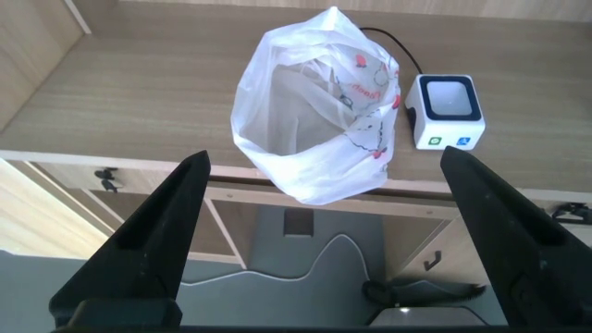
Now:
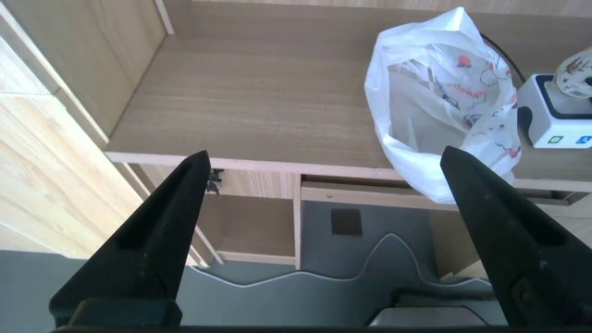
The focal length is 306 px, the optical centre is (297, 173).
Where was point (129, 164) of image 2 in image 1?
[30, 162]
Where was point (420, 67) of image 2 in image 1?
[323, 66]
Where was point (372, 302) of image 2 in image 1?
[315, 302]
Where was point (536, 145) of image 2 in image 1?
[418, 146]
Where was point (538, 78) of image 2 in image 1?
[423, 78]
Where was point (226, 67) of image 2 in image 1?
[132, 67]
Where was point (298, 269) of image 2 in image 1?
[245, 268]
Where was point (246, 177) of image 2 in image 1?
[142, 175]
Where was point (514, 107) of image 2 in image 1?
[395, 108]
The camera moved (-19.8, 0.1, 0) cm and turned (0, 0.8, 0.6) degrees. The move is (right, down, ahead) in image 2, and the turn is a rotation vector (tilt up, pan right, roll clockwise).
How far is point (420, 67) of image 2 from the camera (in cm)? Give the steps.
Same point in image 1: (323, 66)
Lens distortion: small
Without the rotation = (323, 66) rotated by (0, -0.8, -0.6) degrees = (318, 66)
Disparity in x = 318 - 420 = -102 px
Pixels from centre = 318 - 297 = 21 px
Depth = (focal length × move right - pixels from centre × move ahead) / disparity = (306 × (-19.8) - 21 × 0) / (-102) = (-6058.8 - 0) / (-102) = -6058.8 / (-102) = 59.4 cm
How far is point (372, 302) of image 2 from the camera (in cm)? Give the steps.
Same point in image 1: (315, 302)
Lens distortion: small
Without the rotation = (315, 302) rotated by (0, -0.8, -0.6) degrees = (312, 302)
Disparity in x = 312 - 372 = -60 px
Pixels from centre = 312 - 297 = 15 px
Depth = (focal length × move right - pixels from centre × move ahead) / disparity = (306 × (-19.8) - 15 × 0) / (-60) = (-6058.8 - 0) / (-60) = -6058.8 / (-60) = 101.0 cm
